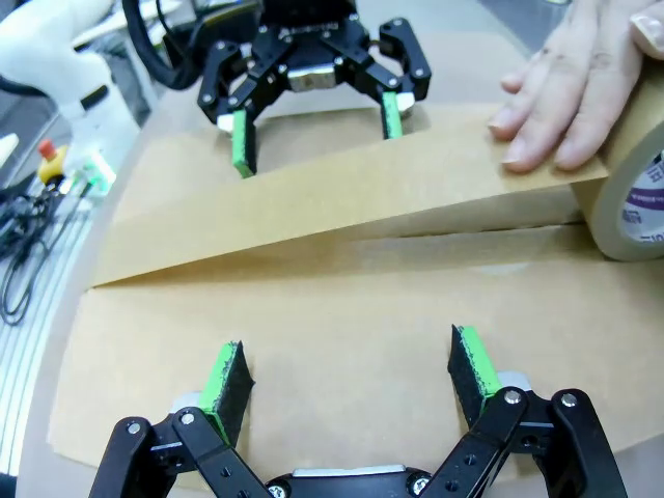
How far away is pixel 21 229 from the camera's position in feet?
1.907

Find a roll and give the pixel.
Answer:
(633, 198)

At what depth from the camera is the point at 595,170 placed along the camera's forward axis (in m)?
0.173

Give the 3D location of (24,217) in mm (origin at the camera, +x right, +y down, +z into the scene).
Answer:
(-601, -86, 585)

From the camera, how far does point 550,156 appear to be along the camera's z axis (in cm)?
18.5

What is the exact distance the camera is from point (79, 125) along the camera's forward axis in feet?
1.763

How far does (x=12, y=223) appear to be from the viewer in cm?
58.0

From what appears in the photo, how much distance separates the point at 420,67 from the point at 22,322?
0.676m

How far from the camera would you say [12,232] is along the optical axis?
22.68 inches

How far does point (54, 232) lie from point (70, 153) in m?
0.161

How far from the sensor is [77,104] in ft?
1.633

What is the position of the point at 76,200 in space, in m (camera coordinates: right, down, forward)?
(-0.469, -0.112, 0.602)

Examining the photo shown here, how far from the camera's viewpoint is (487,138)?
0.207 metres
